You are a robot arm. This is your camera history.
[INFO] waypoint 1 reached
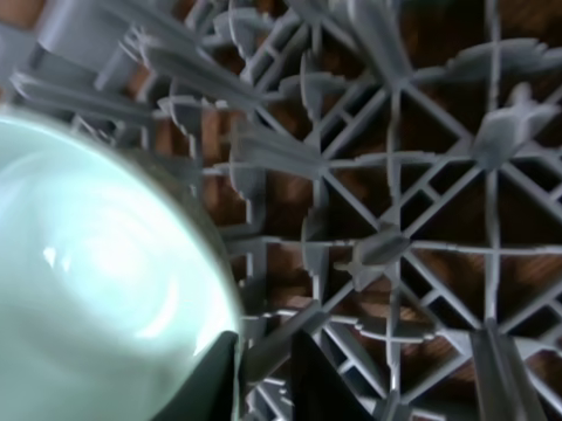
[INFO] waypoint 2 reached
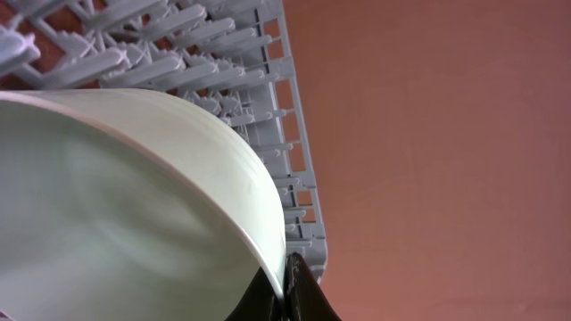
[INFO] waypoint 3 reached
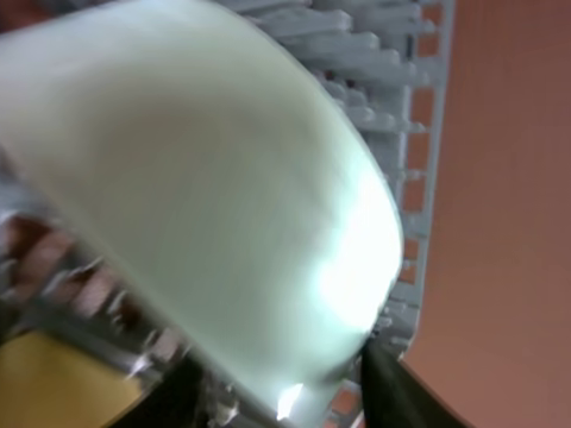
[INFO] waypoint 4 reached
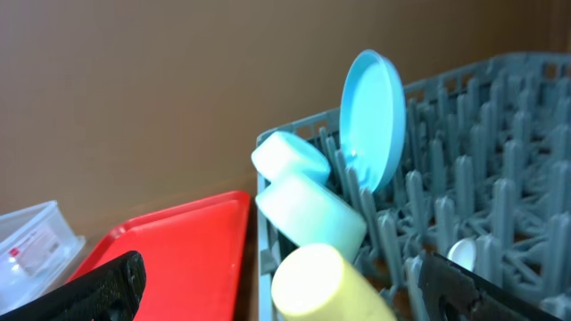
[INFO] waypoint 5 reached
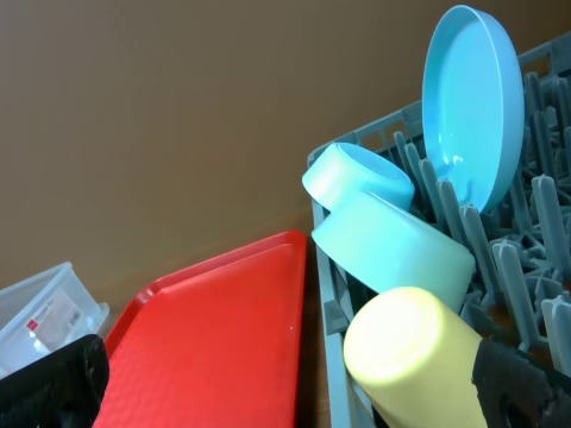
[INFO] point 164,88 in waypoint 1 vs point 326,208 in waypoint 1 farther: Point 164,88 in waypoint 1.
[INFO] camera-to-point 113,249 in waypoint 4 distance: 524 mm.
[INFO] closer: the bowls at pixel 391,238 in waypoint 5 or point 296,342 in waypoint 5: The bowls at pixel 391,238 in waypoint 5.
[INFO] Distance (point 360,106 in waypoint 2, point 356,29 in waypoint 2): 139 mm.
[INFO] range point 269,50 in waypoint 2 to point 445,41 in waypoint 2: 294 mm.
